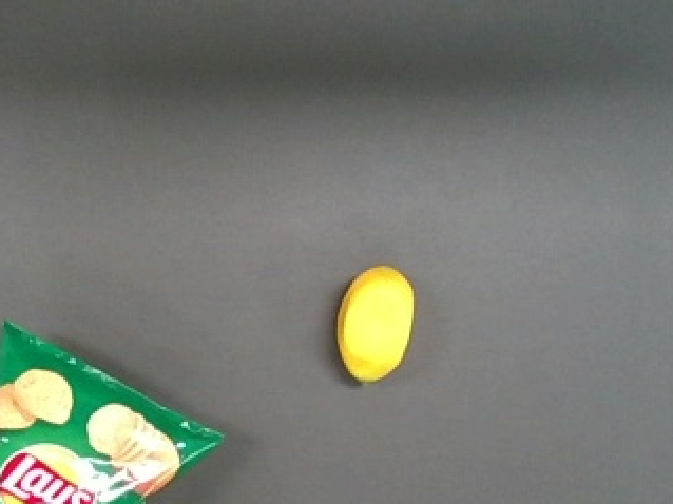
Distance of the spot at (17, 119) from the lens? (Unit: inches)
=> Looks like 21.8 inches.
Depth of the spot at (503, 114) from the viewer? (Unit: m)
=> 0.593 metres or so.
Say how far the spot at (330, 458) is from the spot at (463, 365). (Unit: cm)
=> It comes to 11.3 centimetres.
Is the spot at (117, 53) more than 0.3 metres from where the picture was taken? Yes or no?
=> yes
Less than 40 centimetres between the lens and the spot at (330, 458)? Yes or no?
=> no
